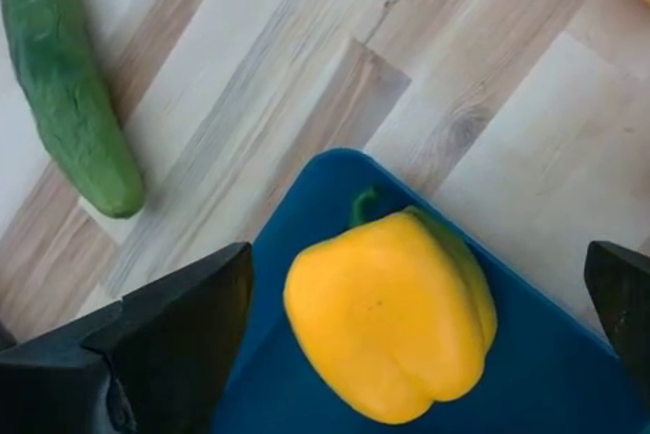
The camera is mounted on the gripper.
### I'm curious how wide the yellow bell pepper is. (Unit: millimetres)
76mm.

